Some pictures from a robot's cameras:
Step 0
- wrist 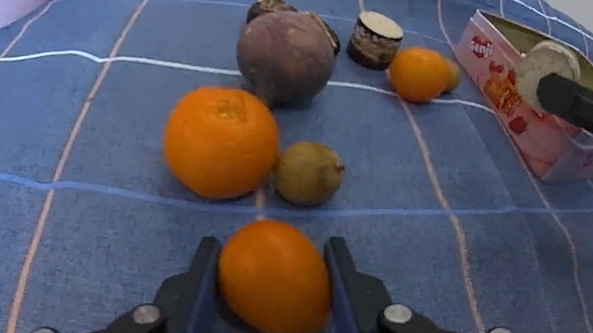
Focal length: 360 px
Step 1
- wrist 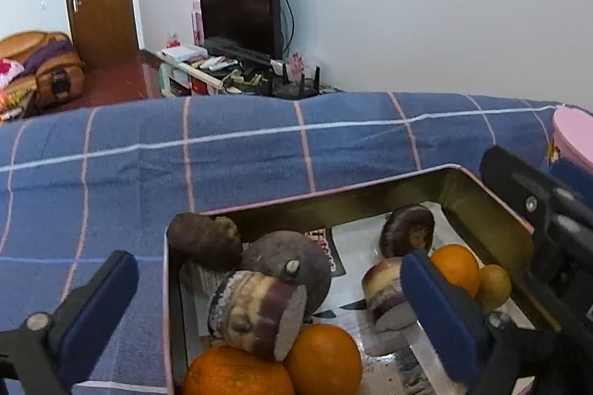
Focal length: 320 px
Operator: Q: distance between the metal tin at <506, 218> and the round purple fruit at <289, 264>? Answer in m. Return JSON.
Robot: {"result_m": 0.143}
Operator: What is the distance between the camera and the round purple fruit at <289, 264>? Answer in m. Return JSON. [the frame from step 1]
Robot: {"result_m": 0.126}
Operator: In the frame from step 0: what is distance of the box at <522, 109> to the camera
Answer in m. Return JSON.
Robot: {"result_m": 0.205}
